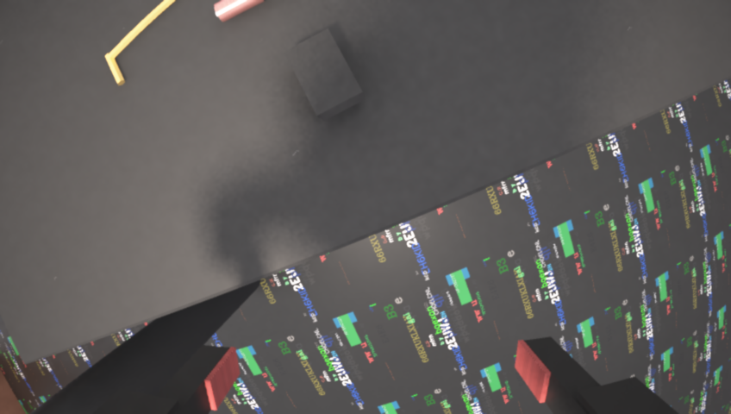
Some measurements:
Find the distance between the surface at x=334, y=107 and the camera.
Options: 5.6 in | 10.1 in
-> 5.6 in
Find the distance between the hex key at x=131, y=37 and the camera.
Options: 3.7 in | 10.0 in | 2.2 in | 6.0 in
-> 6.0 in
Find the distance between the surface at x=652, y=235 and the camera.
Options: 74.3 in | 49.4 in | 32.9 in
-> 32.9 in
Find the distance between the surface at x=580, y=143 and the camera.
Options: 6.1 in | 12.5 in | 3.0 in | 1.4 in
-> 6.1 in
